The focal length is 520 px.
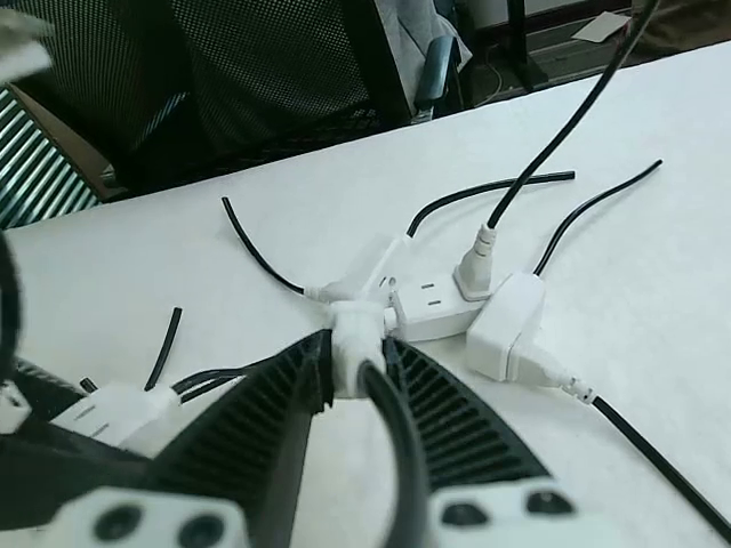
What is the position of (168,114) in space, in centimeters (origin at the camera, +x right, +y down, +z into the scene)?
(-23.8, -19.0, 65.1)

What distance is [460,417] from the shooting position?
0.322 ft

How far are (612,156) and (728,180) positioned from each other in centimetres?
6.5

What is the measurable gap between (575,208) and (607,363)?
109 millimetres

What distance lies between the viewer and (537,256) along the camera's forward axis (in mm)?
296

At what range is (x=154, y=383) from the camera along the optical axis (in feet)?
1.015

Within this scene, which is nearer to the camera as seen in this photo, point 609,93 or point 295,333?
point 295,333

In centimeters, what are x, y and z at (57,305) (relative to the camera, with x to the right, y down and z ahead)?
(-23.2, 3.0, 40.1)

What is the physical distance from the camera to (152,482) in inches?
3.22

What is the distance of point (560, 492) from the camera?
7.9 cm

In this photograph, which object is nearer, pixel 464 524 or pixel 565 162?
pixel 464 524

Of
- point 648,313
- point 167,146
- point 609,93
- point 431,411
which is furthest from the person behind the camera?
point 167,146

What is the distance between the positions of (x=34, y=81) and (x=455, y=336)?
0.615 m

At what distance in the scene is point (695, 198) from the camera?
29.3 cm

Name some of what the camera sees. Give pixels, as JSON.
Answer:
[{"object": "small white two-prong plug", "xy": [356, 325]}, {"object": "black lead", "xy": [394, 446]}]

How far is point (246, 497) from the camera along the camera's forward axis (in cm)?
8.2

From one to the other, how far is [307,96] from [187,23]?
0.488 ft

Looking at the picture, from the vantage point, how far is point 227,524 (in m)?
0.072
